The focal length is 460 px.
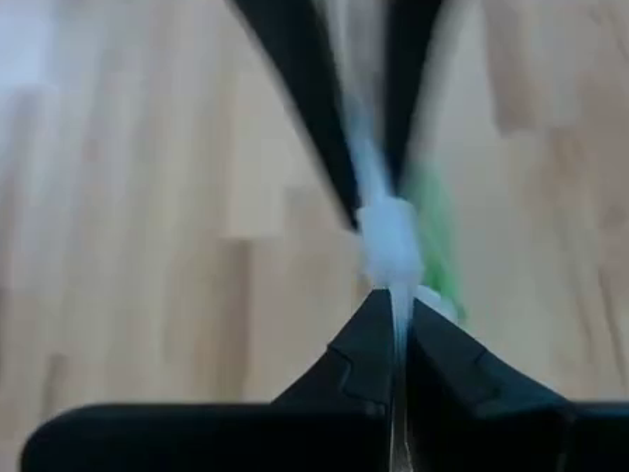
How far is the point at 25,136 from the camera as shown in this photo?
0.404 m

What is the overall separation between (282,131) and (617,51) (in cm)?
21.2

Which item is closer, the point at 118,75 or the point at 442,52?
the point at 442,52

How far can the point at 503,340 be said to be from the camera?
0.230 metres

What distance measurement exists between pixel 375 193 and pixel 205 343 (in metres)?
0.220

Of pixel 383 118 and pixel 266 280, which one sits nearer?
pixel 383 118

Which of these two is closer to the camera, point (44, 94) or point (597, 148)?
point (597, 148)

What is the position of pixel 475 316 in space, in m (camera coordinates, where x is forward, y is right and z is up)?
(0.239, 0.087, -0.044)

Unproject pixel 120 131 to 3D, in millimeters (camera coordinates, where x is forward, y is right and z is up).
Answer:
(369, -151, 82)

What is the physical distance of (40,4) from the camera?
1.485 feet

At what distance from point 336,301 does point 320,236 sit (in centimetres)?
4.2

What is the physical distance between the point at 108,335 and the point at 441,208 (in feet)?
0.770

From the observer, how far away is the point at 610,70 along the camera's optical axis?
249 millimetres

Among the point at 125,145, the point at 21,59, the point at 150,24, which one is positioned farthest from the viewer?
the point at 21,59

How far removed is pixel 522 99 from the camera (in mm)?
263

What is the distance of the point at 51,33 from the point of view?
43.5cm

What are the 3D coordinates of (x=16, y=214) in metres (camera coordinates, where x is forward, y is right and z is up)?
(0.382, -0.237, 0.017)

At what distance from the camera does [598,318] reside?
217 mm

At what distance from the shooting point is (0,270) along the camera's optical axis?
36.9 cm

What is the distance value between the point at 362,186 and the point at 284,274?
19.0 cm

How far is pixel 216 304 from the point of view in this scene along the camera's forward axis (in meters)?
0.295

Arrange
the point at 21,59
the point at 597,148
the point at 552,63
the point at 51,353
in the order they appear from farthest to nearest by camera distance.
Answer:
the point at 21,59, the point at 51,353, the point at 552,63, the point at 597,148

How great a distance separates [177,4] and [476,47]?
0.252 metres
